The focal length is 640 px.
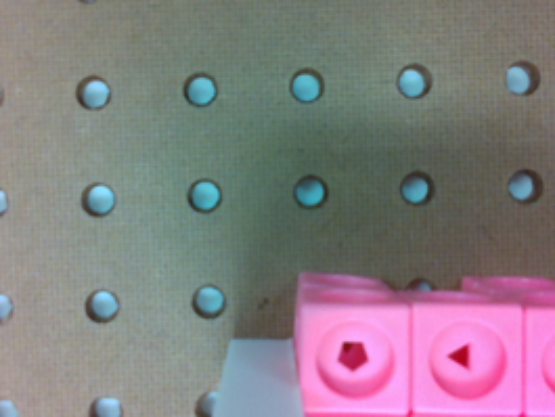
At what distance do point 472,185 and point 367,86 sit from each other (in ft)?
0.111

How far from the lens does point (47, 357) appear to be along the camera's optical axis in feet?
0.506

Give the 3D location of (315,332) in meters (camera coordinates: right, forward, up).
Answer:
(0.007, 0.113, -0.022)

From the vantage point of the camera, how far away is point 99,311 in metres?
0.155

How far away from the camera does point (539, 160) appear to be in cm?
15.1

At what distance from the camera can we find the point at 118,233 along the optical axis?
0.153 m

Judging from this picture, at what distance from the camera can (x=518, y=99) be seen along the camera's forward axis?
0.151 meters

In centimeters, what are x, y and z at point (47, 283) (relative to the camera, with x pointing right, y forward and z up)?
(-5.4, 15.3, -1.8)

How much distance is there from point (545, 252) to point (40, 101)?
124 mm

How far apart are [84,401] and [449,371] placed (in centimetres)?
8.8

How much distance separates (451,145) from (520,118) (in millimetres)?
17

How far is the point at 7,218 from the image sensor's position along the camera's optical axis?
0.153m

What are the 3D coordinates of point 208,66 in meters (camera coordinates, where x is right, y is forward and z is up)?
(-0.016, 0.151, 0.034)

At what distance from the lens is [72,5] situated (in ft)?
0.495

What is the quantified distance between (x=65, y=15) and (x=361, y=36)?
7.0 cm

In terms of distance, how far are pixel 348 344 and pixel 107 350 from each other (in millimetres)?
67

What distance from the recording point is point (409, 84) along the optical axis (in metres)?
0.153

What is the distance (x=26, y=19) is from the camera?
0.151 m
